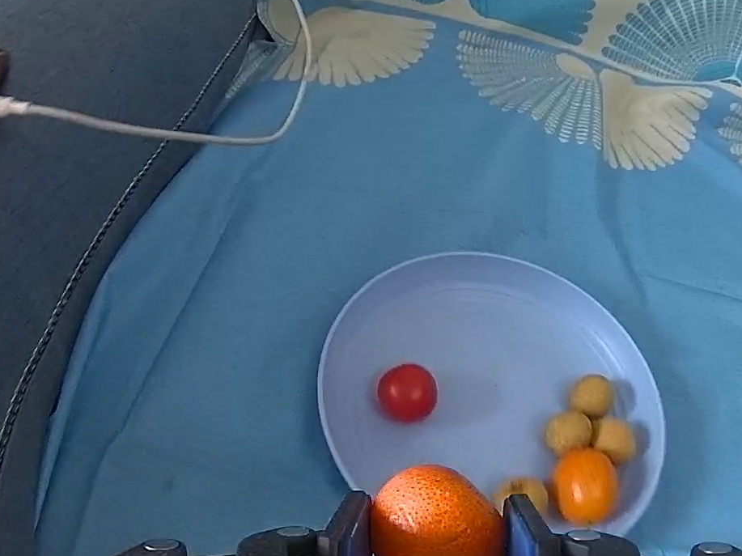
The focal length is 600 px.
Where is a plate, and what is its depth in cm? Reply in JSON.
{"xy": [505, 333], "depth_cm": 35.2}
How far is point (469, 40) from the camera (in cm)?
52.2
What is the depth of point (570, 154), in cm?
45.6
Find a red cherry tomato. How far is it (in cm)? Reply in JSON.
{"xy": [406, 392], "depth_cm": 29.9}
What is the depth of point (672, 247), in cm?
43.5
